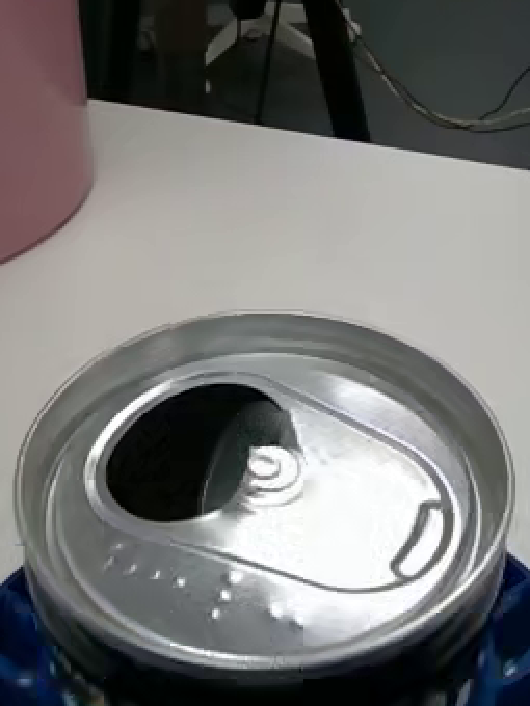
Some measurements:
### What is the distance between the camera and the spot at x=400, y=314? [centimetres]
That's 27.0 cm.

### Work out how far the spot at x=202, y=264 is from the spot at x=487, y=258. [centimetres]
approx 10.3 cm

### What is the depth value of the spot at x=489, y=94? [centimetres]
234.9 cm, roughly.

